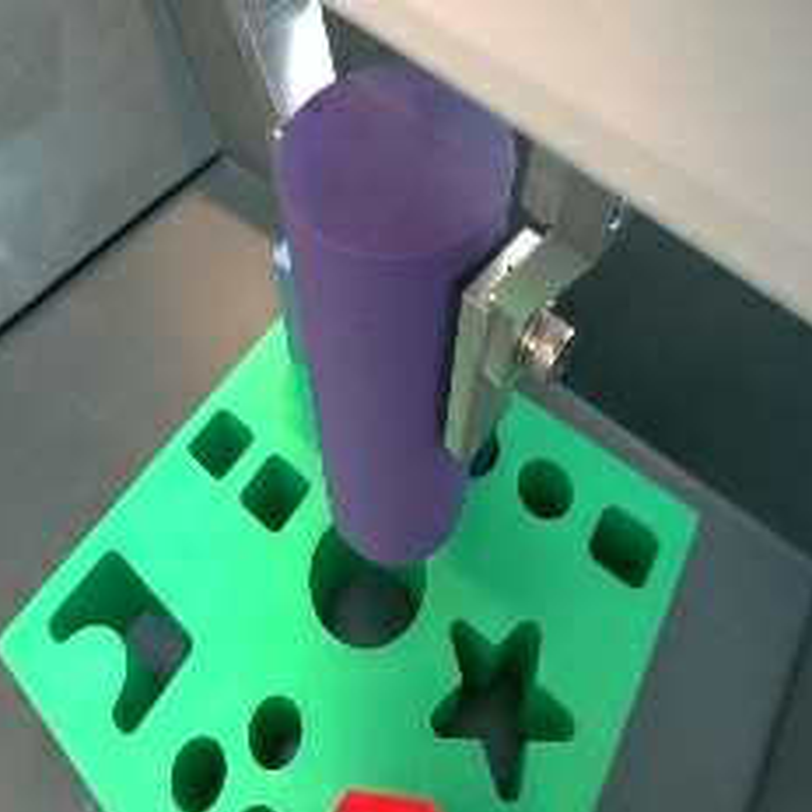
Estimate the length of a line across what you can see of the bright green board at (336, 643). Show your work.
True size ≈ 24.2 cm
Edge pixels: (78, 550), (614, 745)
Size in the image = √((614 − 78)² + (745 − 550)²) = 570 px
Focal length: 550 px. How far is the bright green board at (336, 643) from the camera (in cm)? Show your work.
Depth = focal length × true size / size in the image = 550 × 24.2 / 570 = 23.4 cm
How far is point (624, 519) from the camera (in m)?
0.257
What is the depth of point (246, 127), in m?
0.448
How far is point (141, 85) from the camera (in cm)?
45.3
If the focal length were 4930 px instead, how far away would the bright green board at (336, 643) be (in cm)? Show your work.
Depth = focal length × true size / size in the image = 4930 × 24.2 / 570 = 209.3 cm
